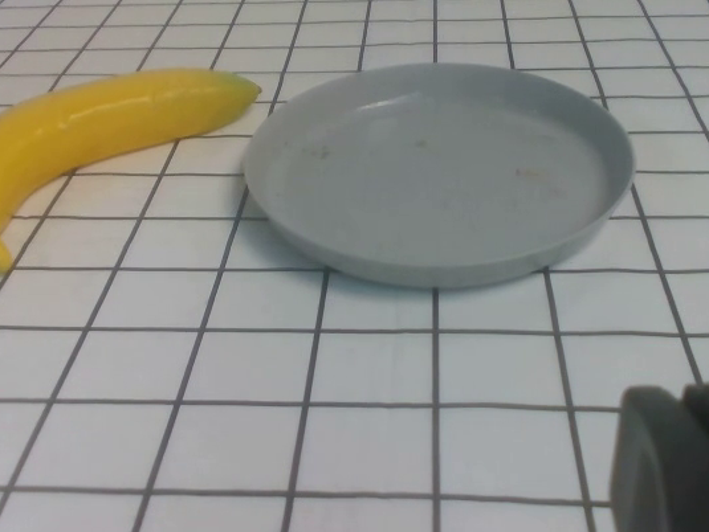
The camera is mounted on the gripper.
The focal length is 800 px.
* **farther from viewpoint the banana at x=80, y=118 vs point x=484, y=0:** point x=484, y=0
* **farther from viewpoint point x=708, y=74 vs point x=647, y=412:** point x=708, y=74
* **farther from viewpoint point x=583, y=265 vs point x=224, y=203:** point x=224, y=203
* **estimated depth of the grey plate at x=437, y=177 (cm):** 41.6
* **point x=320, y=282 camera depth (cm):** 36.2
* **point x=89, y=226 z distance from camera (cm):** 40.8
